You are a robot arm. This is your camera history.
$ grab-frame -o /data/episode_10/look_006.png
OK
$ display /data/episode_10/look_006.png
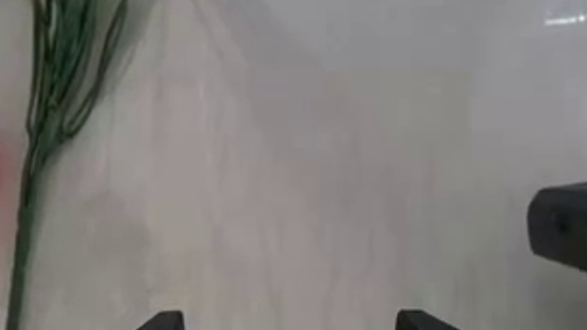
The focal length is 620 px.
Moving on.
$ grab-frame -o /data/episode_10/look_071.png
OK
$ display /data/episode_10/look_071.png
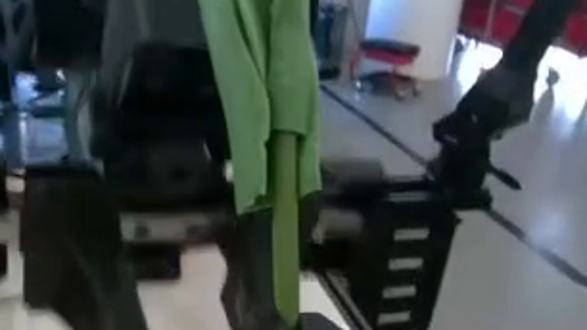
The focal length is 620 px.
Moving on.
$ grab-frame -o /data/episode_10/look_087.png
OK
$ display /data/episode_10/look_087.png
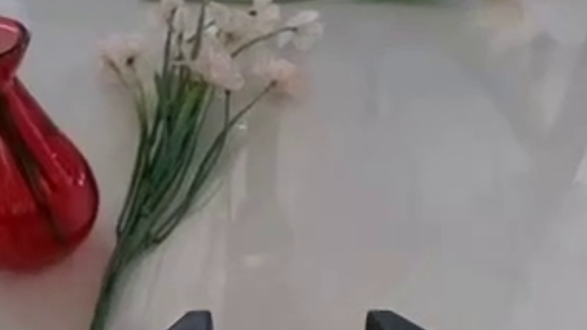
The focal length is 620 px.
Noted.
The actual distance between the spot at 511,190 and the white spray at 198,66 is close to 19.0 centimetres.
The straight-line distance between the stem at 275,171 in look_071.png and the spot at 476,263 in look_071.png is 254.9 centimetres.
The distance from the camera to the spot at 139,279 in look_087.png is 27.4 centimetres.
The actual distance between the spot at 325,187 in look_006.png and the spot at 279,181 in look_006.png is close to 1.9 centimetres.
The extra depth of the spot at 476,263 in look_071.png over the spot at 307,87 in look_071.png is 241.1 centimetres.
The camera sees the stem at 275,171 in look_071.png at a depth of 10.8 centimetres.
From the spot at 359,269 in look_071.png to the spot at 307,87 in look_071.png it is 70.3 centimetres.
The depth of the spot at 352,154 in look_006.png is 27.1 centimetres.
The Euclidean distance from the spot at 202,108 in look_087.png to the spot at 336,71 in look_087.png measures 11.6 centimetres.
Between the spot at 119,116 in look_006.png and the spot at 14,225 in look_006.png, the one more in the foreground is the spot at 14,225 in look_006.png.
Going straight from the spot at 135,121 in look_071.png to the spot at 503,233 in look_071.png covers 278.9 centimetres.
